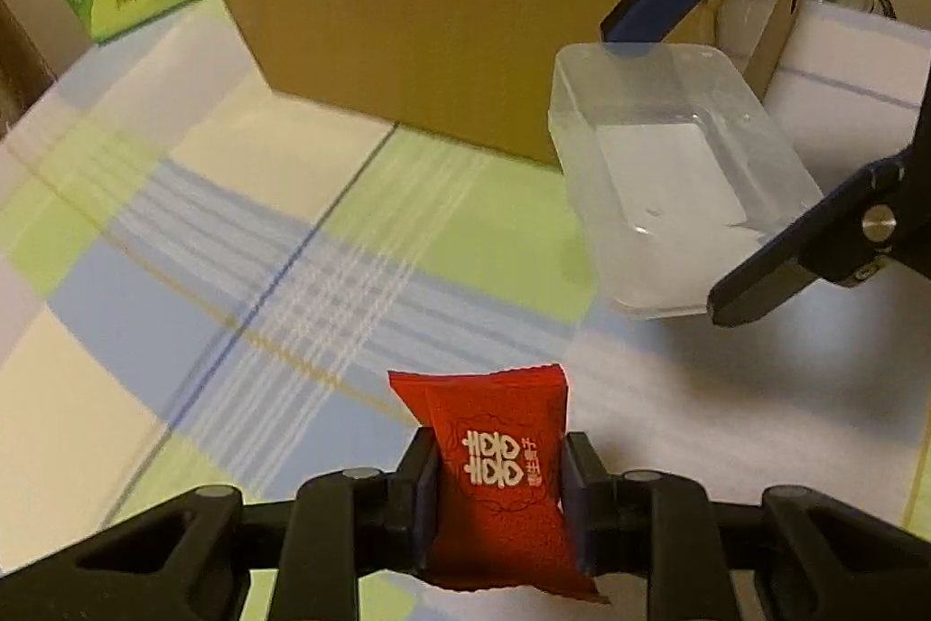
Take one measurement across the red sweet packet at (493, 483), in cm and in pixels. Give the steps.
True span: about 4.8 cm
Edges: (477, 374), (510, 588)
Span in pixels = sqrt((510 - 477)^2 + (588 - 374)^2) = 217 px
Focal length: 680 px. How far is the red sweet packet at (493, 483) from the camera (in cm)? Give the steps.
Distance = focal length * true span / span in pixels = 680 * 4.8 / 217 = 15.0 cm
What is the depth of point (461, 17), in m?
0.300
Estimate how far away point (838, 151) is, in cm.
33.7
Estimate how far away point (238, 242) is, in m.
0.382
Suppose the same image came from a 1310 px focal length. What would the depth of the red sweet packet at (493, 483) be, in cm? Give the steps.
Distance = focal length * true span / span in pixels = 1310 * 4.8 / 217 = 29.0 cm
